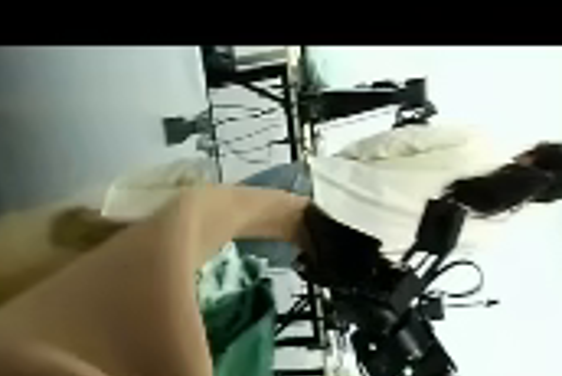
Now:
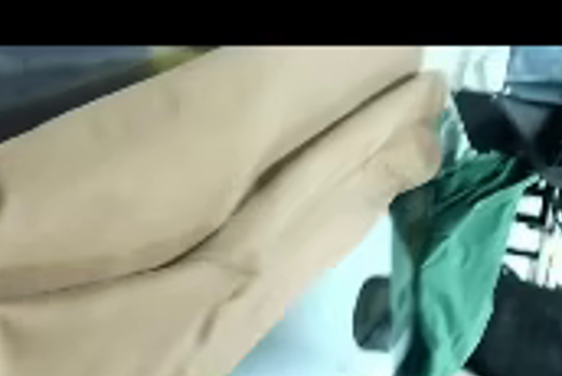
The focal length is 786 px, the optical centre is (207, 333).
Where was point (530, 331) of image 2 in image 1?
out of view
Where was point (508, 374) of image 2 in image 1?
out of view
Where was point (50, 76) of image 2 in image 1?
out of view
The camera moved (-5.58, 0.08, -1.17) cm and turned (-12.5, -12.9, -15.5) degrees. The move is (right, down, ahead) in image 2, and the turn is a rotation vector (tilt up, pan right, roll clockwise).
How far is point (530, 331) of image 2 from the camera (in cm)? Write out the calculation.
In image 1: out of view, so can't triangulate
Estimated depth ≈ 201.8 cm
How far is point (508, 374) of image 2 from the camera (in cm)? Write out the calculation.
In image 1: out of view, so can't triangulate
Estimated depth ≈ 214.2 cm
